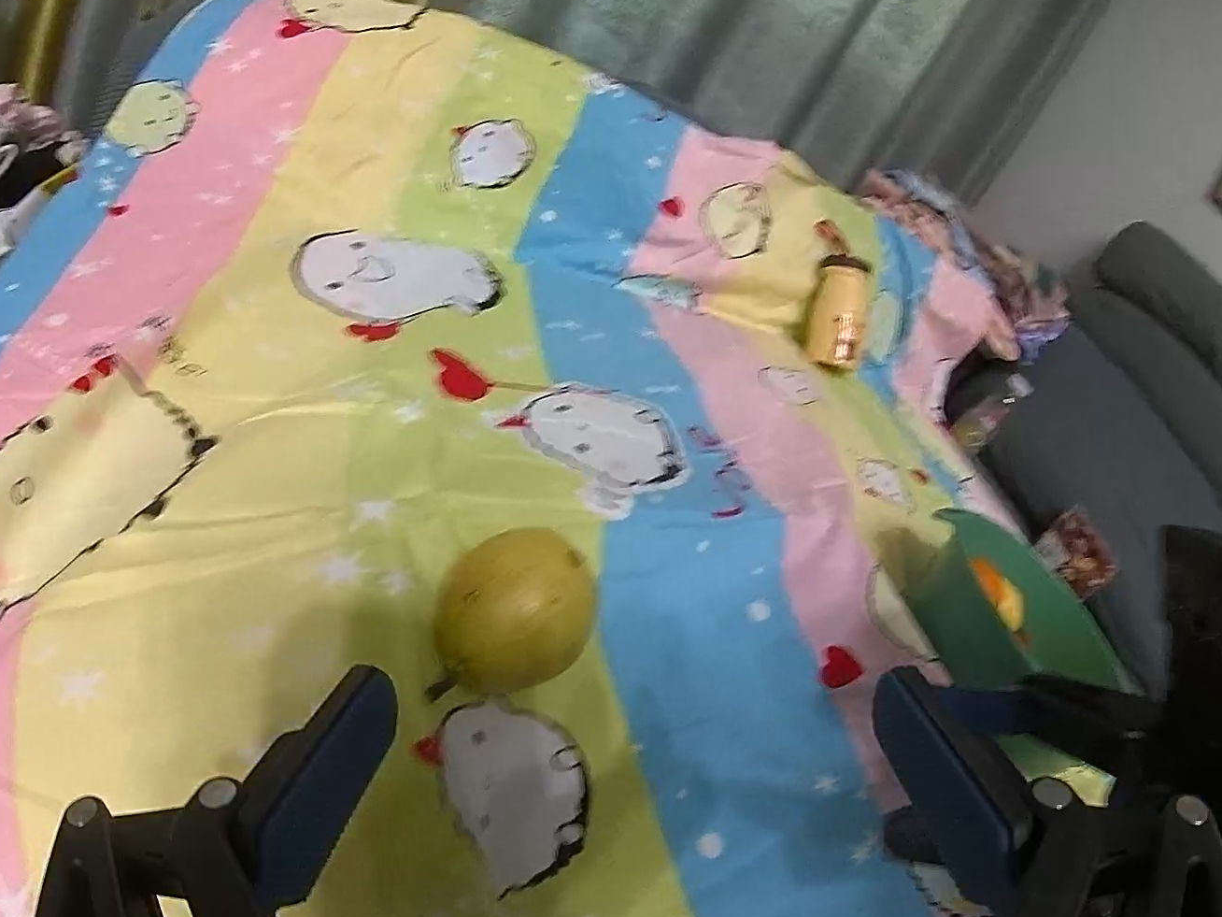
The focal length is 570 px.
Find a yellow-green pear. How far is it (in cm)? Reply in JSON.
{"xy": [515, 612], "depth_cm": 18.6}
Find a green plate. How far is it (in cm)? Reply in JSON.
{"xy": [968, 617], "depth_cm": 28.7}
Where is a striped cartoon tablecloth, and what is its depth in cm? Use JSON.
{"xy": [716, 570], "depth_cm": 30.0}
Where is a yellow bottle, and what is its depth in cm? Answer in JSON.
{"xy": [842, 308], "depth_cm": 62.3}
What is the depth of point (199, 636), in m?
0.143
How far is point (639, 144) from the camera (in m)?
0.511
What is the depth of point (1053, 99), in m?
0.974
